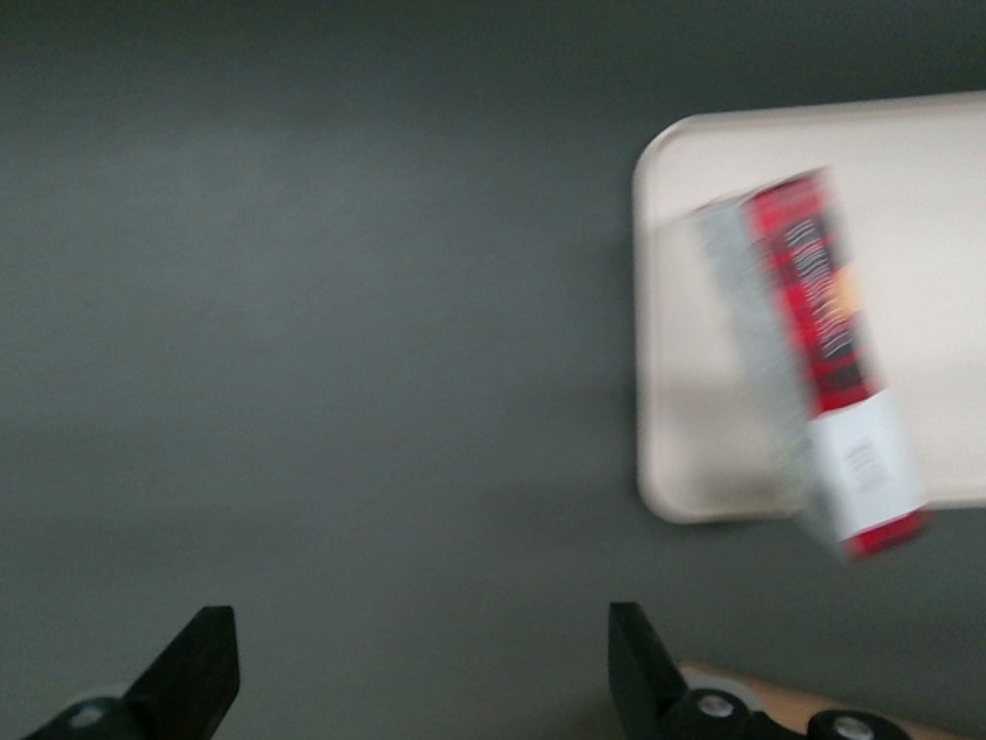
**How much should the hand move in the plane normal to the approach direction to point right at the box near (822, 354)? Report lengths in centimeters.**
You'd move 19.5 centimeters right and 5.0 centimeters up.

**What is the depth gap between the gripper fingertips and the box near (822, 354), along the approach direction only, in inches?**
The box near (822, 354): 6.7 inches.

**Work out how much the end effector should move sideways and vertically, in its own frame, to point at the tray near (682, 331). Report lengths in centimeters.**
Shift 16.2 centimeters right and 5.5 centimeters up.

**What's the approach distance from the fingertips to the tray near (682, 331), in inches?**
Something like 11.1 inches.

